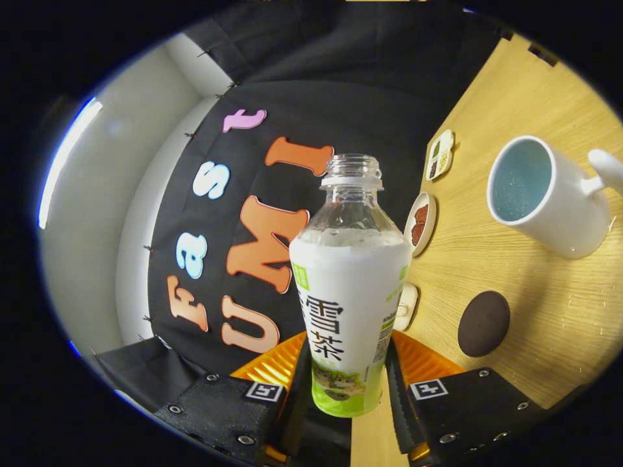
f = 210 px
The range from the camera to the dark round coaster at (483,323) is 18.4 cm.
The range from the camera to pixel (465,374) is 5.5 cm.
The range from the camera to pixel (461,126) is 43.7 cm.
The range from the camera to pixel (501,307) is 16.2 cm.
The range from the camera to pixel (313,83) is 88.9 cm.
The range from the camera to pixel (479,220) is 29.0 cm.
